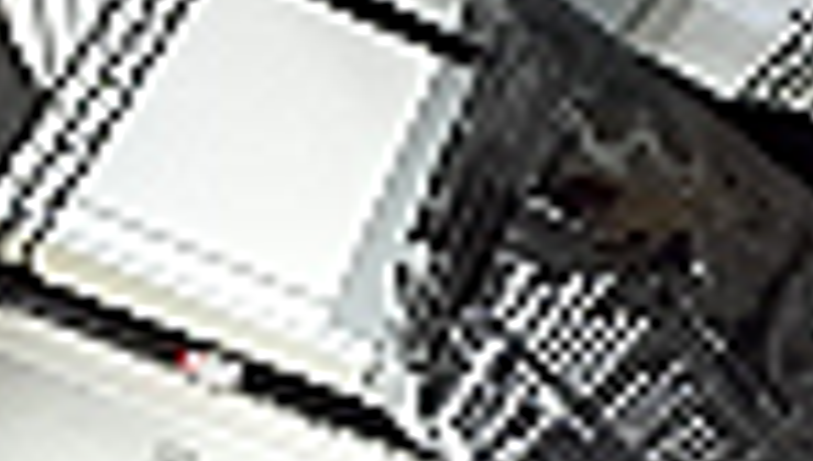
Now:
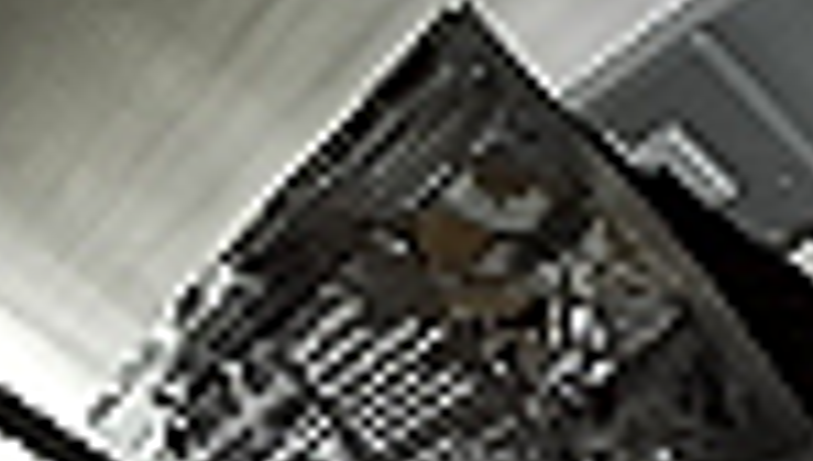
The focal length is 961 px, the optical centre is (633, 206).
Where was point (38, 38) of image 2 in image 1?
out of view
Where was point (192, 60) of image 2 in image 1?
out of view
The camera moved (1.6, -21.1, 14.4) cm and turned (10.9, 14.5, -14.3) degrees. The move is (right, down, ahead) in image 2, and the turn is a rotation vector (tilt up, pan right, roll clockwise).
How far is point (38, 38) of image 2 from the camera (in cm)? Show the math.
Match in image 1: out of view, so can't triangulate
Depth ≈ 45.7 cm
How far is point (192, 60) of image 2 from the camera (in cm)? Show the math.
Match in image 1: out of view, so can't triangulate
Depth ≈ 43.3 cm
